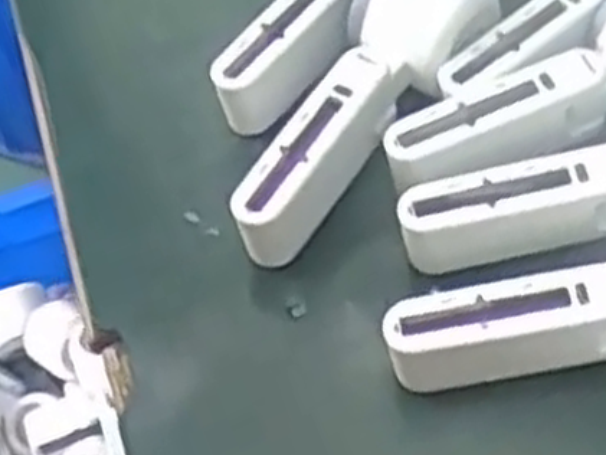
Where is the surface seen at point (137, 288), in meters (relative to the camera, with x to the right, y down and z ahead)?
(-0.073, 0.027, 0.495)

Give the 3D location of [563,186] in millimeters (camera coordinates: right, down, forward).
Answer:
(106, -17, 441)

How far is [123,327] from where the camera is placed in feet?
1.572

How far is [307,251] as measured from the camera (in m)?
0.488

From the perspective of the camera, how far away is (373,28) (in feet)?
1.642

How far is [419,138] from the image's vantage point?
1.539ft

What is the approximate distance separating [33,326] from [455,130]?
57.9 cm

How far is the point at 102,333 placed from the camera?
482mm

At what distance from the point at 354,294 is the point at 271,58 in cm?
11.8

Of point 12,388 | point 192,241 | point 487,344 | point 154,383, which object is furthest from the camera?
point 12,388

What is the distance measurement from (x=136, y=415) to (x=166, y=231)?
0.099 metres

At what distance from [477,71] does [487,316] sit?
12.8 centimetres

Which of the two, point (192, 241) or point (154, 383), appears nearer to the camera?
point (154, 383)

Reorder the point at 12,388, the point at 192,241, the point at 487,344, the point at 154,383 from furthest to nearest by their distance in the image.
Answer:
the point at 12,388
the point at 192,241
the point at 154,383
the point at 487,344

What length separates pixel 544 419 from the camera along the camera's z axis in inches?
16.98

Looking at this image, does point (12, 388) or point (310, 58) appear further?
point (12, 388)

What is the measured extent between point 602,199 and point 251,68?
0.171 metres

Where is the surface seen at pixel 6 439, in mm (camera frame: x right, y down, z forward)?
(-246, 177, 940)

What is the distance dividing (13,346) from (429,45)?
2.045 ft

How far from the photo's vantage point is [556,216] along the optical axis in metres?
0.447

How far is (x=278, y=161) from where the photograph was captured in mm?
471

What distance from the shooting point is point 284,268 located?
1.588ft

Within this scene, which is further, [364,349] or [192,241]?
[192,241]
